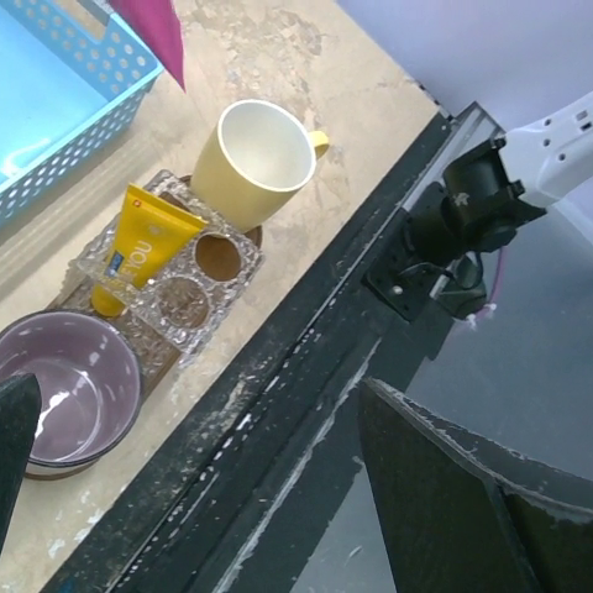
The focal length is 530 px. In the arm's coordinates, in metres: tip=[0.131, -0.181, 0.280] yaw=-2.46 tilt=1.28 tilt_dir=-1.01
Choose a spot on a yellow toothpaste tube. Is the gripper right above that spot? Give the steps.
Yellow toothpaste tube: at (156, 229)
Going straight down, the gripper lands at: (95, 457)
Gap right in the image ~ 0.015 m
Gap up in the image ~ 0.120 m
Image right, in the arm's axes = (cos(yaw), sin(yaw)) = (cos(-2.46), sin(-2.46)) = (-0.777, -0.630)
Image up, in the arm's axes = (-sin(yaw), cos(yaw)) = (0.630, -0.777)
Move = gap right * image right + gap up * image up = 0.015 * (-0.777, -0.630) + 0.120 * (0.630, -0.777) = (0.064, -0.103) m
Goal = tip + move = (0.131, -0.181) + (0.064, -0.103) = (0.195, -0.284) m
Length of the move = sqrt(0.064**2 + (-0.103)**2) = 0.121 m
Lined up (within 0.02 m)? 0.121 >= 0.02, so no
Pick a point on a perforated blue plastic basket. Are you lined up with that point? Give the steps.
Perforated blue plastic basket: at (29, 89)
Going straight down, the gripper lands at: (95, 457)
Gap right in the image ~ -0.074 m
Gap up in the image ~ 0.331 m
Image right, in the arm's axes = (cos(yaw), sin(yaw)) = (cos(-2.46), sin(-2.46)) = (-0.777, -0.630)
Image up, in the arm's axes = (-sin(yaw), cos(yaw)) = (0.630, -0.777)
Move = gap right * image right + gap up * image up = -0.074 * (-0.777, -0.630) + 0.331 * (0.630, -0.777) = (0.266, -0.211) m
Goal = tip + move = (0.131, -0.181) + (0.266, -0.211) = (0.397, -0.392) m
Length of the move = sqrt(0.266**2 + (-0.211)**2) = 0.340 m
Lined up (within 0.02 m)? 0.340 >= 0.02, so no
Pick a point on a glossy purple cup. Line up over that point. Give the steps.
Glossy purple cup: at (61, 345)
Going straight down, the gripper lands at: (95, 457)
Gap right in the image ~ -0.022 m
Gap up in the image ~ 0.073 m
Image right, in the arm's axes = (cos(yaw), sin(yaw)) = (cos(-2.46), sin(-2.46)) = (-0.777, -0.630)
Image up, in the arm's axes = (-sin(yaw), cos(yaw)) = (0.630, -0.777)
Move = gap right * image right + gap up * image up = -0.022 * (-0.777, -0.630) + 0.073 * (0.630, -0.777) = (0.063, -0.043) m
Goal = tip + move = (0.131, -0.181) + (0.063, -0.043) = (0.194, -0.224) m
Length of the move = sqrt(0.063**2 + (-0.043)**2) = 0.076 m
Lined up before the move (within 0.02 m)? 0.076 >= 0.02, so no
